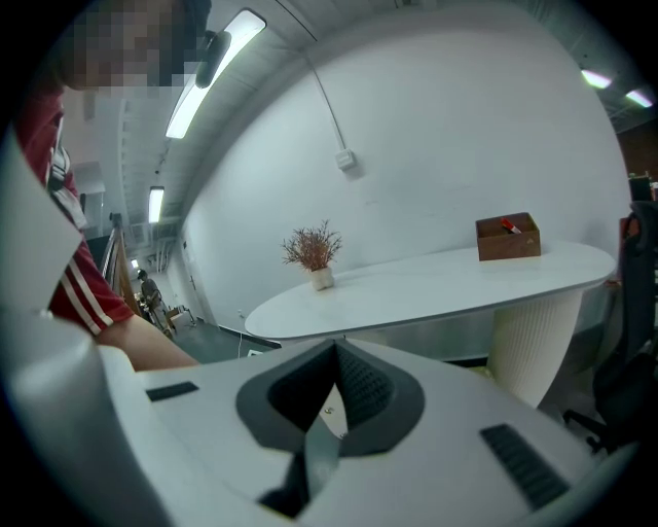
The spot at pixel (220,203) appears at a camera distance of 57in.
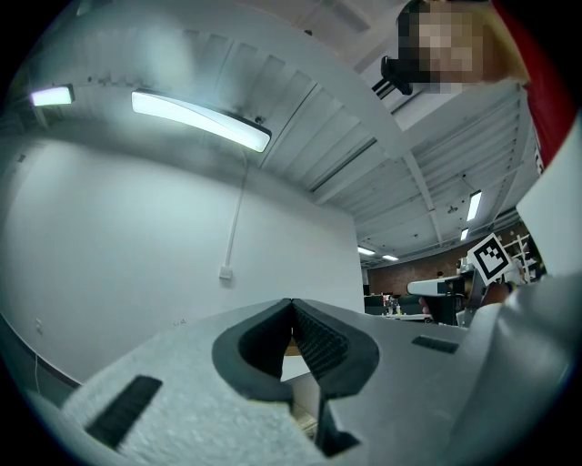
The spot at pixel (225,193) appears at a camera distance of 49in.
